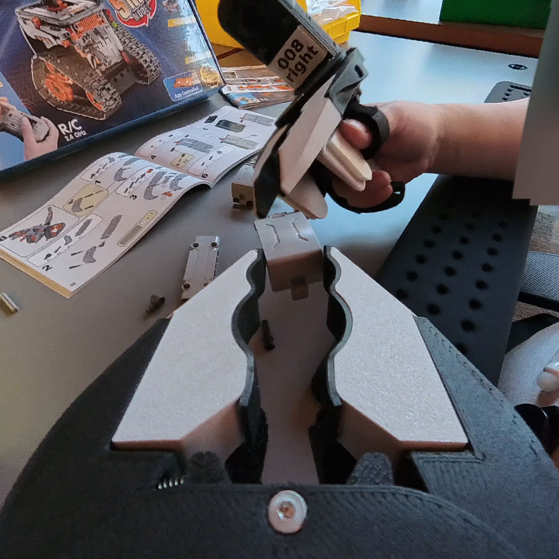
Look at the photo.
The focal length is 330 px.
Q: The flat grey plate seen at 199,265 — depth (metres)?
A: about 0.284 meters
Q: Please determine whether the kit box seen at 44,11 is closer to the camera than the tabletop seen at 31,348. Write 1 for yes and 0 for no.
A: 0
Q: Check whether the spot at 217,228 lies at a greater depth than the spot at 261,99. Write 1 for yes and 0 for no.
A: 0
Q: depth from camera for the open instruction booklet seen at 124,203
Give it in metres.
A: about 0.338 meters
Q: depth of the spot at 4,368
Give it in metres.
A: about 0.235 meters
